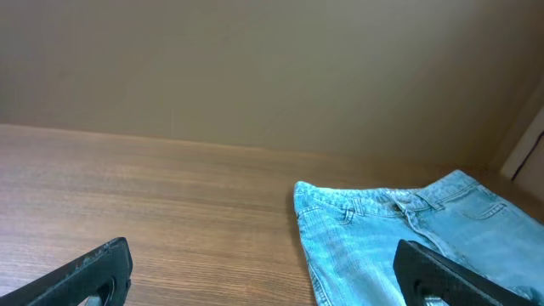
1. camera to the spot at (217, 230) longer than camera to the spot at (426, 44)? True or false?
False.
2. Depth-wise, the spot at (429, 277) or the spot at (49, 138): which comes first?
The spot at (429, 277).
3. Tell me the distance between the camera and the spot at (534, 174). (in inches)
22.3 in.
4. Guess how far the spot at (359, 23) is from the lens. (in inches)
20.1 in.
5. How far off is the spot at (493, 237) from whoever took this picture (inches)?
15.6 in.
